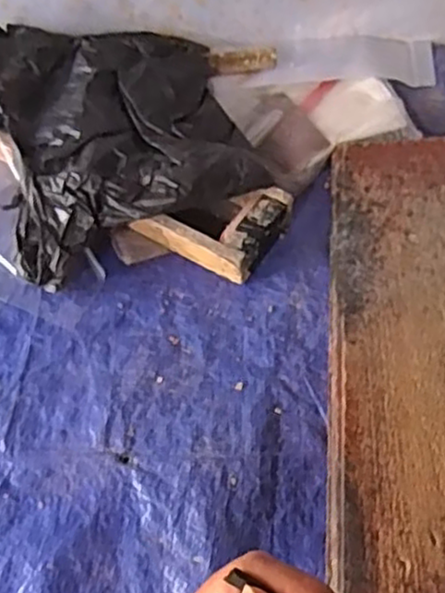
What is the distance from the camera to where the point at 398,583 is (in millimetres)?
480

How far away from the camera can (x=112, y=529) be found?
1.798ft

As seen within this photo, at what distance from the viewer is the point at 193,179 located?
0.662 meters

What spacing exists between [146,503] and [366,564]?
0.599 feet

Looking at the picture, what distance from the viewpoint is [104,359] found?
639 millimetres

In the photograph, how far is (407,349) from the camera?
58.6cm

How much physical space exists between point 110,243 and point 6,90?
7.77 inches

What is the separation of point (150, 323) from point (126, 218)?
0.101 metres

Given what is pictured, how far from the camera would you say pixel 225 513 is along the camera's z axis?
53.6 centimetres

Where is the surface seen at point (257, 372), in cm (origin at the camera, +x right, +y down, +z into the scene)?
(3.1, 6.8, 61.4)

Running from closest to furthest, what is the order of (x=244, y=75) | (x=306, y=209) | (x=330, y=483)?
(x=330, y=483) → (x=306, y=209) → (x=244, y=75)

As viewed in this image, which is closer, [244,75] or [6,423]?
[6,423]

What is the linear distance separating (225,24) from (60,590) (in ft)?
2.010

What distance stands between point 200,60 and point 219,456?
454mm

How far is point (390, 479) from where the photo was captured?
1.721 ft

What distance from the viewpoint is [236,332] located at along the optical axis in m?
0.640

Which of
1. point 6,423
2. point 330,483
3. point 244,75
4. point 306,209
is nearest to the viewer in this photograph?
point 330,483

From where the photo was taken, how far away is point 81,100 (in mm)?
748

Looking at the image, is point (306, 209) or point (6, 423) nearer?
point (6, 423)

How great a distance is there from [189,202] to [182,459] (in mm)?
238

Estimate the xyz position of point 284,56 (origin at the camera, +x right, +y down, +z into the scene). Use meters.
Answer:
(0.069, -0.258, 0.824)

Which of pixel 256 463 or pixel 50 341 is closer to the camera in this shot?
pixel 256 463

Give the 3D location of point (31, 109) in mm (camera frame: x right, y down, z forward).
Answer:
(-195, -186, 762)
